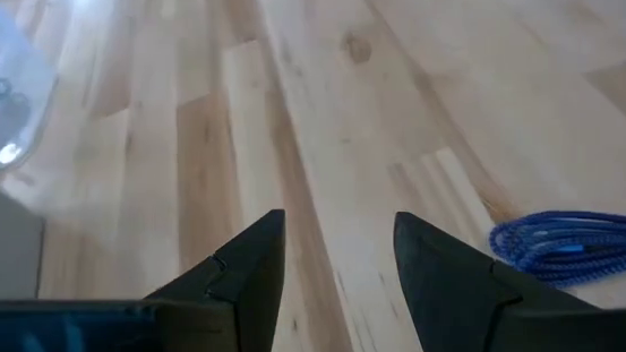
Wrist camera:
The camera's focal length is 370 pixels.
Estimate how far from the lens point x=523, y=168 is. Roughly is fine.
roughly 0.21 m
Estimate how far from the lens point x=539, y=87 is. Roughly is fine.
roughly 0.23 m
Estimate how far from the lens point x=268, y=163 is. Roughly is fine.
roughly 0.25 m
Estimate how far from the lens point x=575, y=121 is. Roughly is fine.
roughly 0.21 m
Estimate how far from the lens point x=103, y=78 is. Roughly is fine.
roughly 0.35 m
Estimate how far from the lens point x=513, y=44 is. Roughly is fine.
roughly 0.26 m
